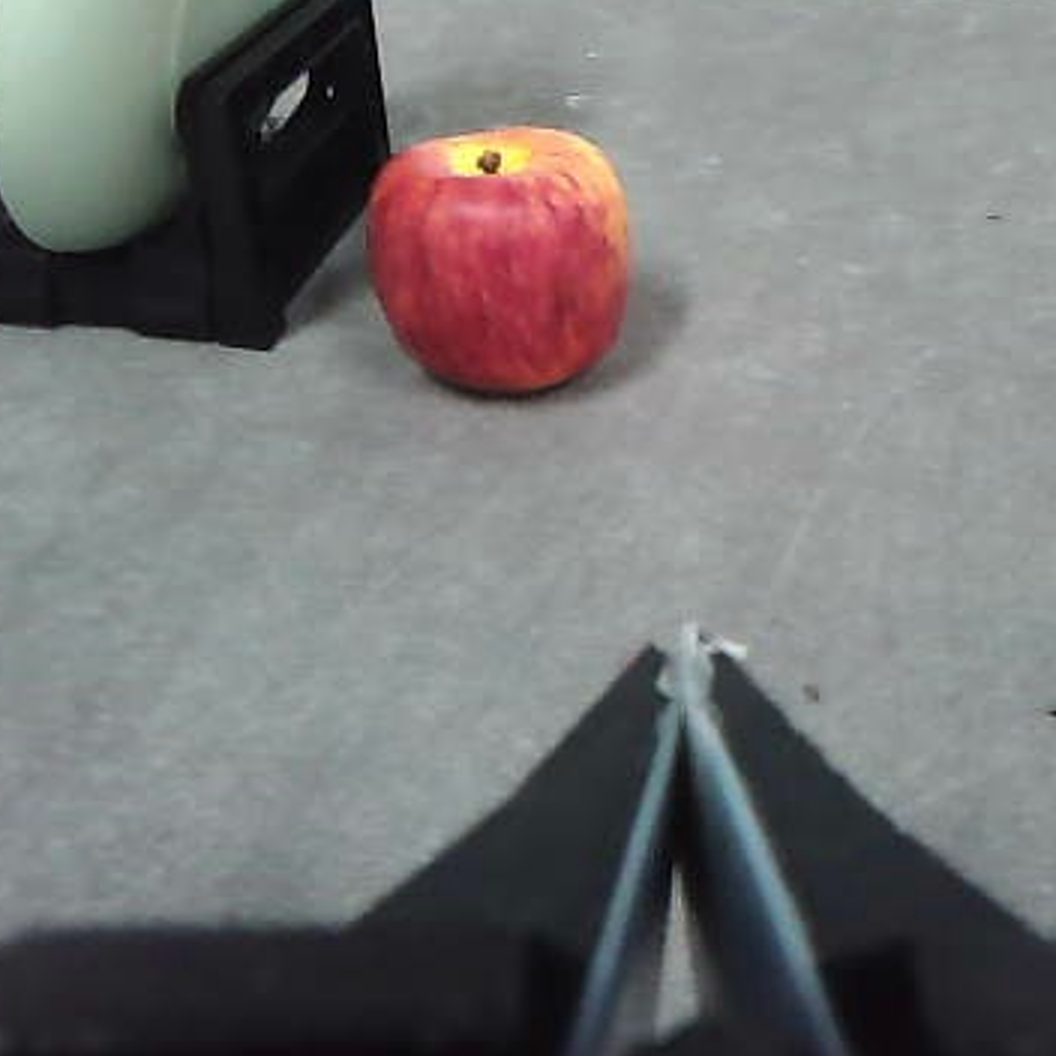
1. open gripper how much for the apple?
68mm.
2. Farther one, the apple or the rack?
The rack.
